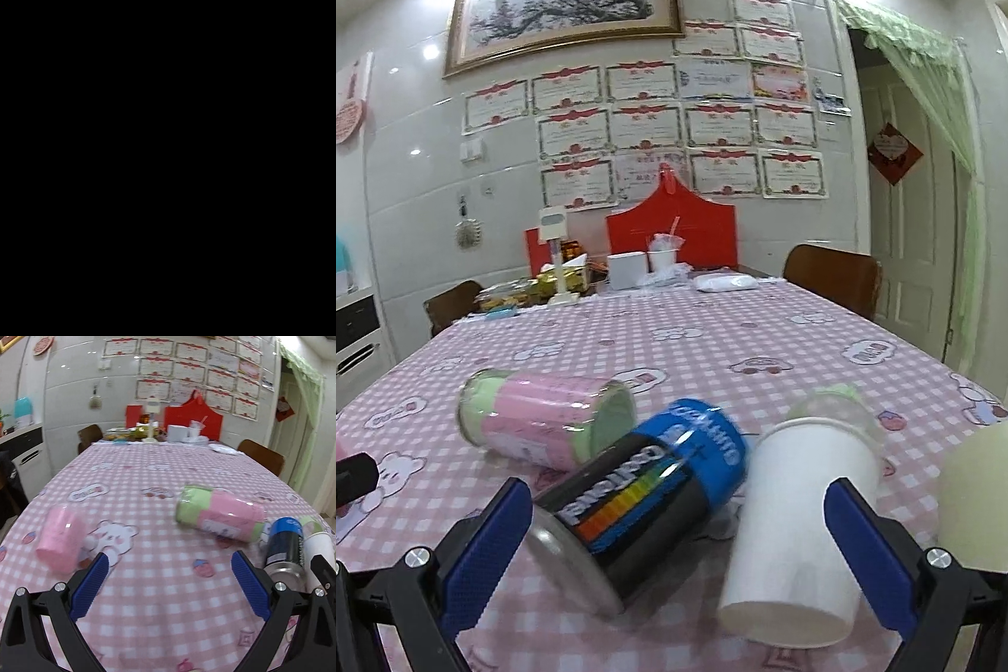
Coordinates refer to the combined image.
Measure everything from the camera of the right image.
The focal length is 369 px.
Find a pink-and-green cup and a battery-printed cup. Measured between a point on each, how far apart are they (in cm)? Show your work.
Pink-and-green cup: at (545, 420), depth: about 22.1 cm
Battery-printed cup: at (643, 507), depth: about 14.3 cm
Gap in the image plane: about 7.4 cm
Depth gap = 22.1 - 14.3 = 7.8 cm
Distance = sqrt(gap in the image plane^2 + depth gap^2) = sqrt(7.4^2 + 7.8^2) = 10.8 cm
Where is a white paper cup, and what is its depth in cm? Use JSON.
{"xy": [798, 532], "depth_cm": 12.1}
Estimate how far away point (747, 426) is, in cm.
29.4
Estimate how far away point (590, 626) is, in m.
0.142
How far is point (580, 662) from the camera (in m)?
0.123
